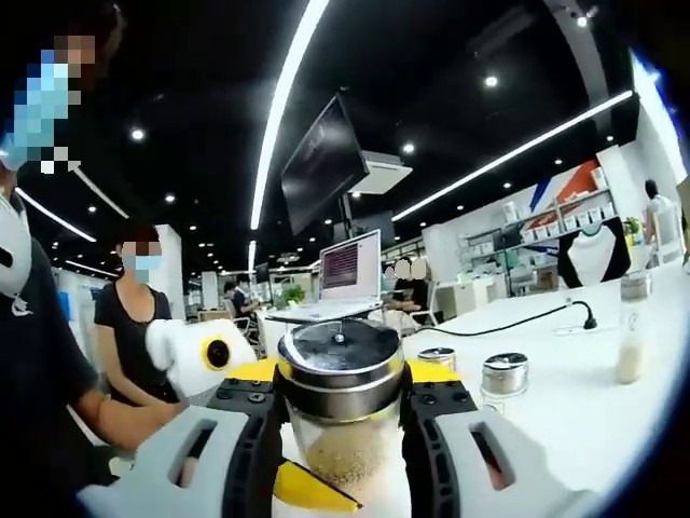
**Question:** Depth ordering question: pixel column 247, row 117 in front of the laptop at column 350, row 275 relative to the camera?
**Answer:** nope

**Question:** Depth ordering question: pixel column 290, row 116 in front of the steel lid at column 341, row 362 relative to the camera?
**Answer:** nope

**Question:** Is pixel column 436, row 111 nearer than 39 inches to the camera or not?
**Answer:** nope

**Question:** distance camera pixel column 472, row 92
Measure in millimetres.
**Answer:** 1904 millimetres.

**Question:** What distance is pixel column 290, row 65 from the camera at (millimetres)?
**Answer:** Estimated at 1196 millimetres.

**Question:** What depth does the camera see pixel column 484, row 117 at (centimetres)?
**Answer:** 230.7 centimetres or so.

